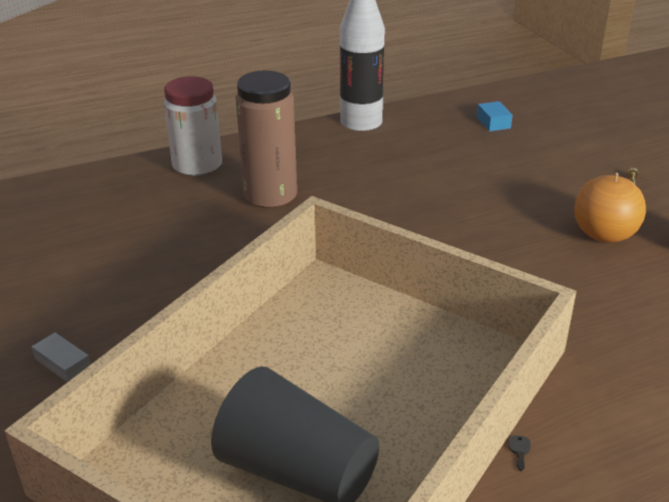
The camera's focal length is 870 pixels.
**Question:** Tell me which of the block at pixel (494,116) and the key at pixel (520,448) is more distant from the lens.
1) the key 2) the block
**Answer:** 2)

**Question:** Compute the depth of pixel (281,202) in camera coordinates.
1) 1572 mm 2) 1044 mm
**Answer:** 2)

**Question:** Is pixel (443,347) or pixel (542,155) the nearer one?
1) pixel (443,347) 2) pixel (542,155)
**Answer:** 1)

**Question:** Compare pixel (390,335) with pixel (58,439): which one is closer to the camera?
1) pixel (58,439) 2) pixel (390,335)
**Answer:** 1)

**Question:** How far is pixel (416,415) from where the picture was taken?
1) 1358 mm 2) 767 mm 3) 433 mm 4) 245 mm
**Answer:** 2)

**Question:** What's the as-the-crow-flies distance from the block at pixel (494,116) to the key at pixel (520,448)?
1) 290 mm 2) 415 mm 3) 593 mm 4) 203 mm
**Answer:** 3)

